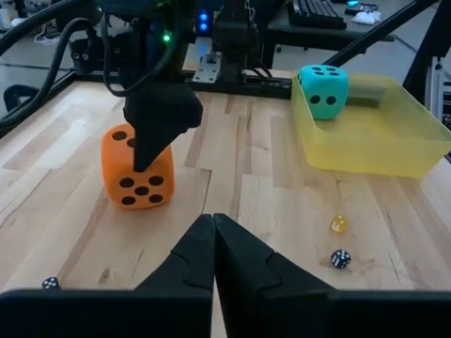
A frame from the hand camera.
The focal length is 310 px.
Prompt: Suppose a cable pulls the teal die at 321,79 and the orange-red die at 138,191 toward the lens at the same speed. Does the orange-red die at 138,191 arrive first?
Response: yes

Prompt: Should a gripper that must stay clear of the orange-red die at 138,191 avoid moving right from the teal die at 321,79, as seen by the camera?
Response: no

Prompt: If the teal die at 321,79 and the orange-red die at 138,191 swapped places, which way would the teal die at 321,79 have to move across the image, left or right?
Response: left

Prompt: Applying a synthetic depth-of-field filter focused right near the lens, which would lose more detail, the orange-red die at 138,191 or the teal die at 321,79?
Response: the teal die

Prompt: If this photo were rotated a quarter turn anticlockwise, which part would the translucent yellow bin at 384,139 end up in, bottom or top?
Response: top

